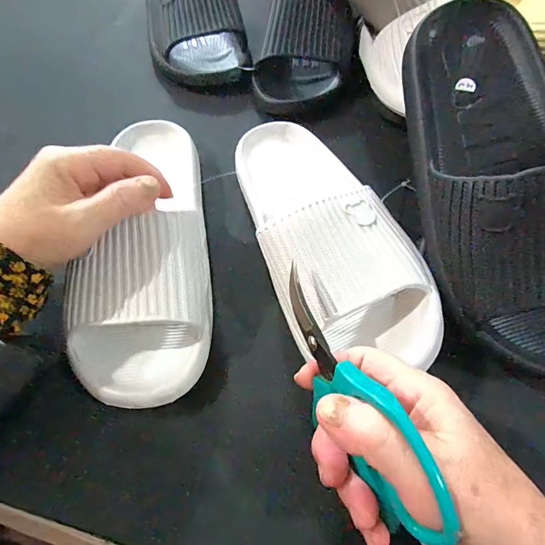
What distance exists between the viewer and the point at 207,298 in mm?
276

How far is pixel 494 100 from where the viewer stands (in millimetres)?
265

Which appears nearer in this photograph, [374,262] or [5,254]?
[5,254]

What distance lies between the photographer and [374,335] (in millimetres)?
256

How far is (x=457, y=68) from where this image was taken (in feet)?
0.901

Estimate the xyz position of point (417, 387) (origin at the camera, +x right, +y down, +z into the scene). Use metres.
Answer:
(0.072, 0.057, 0.188)

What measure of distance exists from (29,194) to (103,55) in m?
0.886

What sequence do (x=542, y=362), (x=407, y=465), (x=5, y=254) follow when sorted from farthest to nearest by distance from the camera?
(x=542, y=362) > (x=5, y=254) > (x=407, y=465)

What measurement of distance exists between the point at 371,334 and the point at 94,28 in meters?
0.993

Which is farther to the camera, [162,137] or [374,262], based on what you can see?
[162,137]

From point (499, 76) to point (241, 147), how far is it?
0.686ft

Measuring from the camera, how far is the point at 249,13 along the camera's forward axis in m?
0.497

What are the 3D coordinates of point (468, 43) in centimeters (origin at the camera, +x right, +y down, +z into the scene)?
(14.2, -16.6, 27.3)

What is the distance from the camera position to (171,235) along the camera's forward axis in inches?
9.86

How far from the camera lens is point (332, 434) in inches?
6.80

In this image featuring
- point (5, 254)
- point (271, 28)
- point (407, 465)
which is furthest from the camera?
point (271, 28)

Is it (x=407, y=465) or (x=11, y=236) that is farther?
(x=11, y=236)

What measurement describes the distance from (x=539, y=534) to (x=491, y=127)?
23.9 cm

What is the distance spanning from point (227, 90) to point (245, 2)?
17.8 centimetres

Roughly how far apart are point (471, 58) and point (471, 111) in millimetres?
40

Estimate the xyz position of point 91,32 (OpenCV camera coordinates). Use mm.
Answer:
(-421, -556, 875)

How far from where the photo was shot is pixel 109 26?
88.8cm

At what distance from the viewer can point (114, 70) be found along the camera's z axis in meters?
0.946
